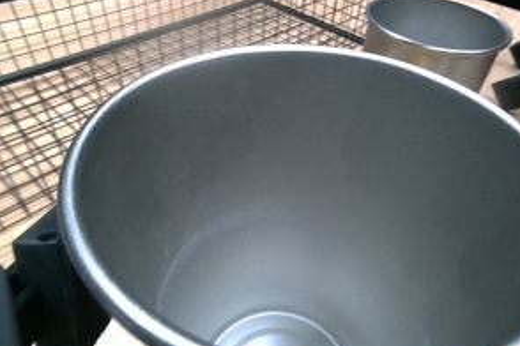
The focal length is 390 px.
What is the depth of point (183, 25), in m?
0.207
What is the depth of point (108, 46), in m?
0.181
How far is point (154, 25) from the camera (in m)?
0.379
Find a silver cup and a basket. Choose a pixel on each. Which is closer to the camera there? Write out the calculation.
Silver cup: pixel (427, 30), depth ≈ 25.0 cm
Basket: pixel (110, 27), depth ≈ 37.5 cm
Depths: 25.0 < 37.5
Closer: silver cup
